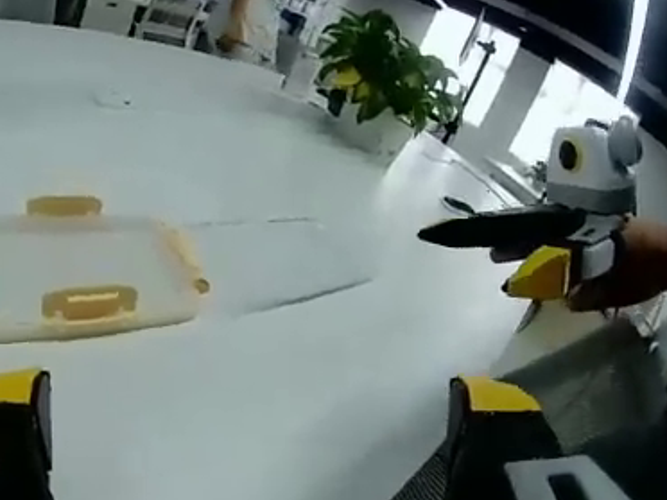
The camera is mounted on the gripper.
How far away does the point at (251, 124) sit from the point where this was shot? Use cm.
66.7 cm or so.
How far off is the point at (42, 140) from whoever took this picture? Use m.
I'd say 0.303 m.
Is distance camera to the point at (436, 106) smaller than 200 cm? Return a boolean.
True
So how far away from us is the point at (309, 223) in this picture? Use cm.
45.5 cm from the camera.
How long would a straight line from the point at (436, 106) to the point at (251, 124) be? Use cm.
I'd say 44.9 cm.
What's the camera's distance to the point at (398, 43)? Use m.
I'd say 0.784 m.
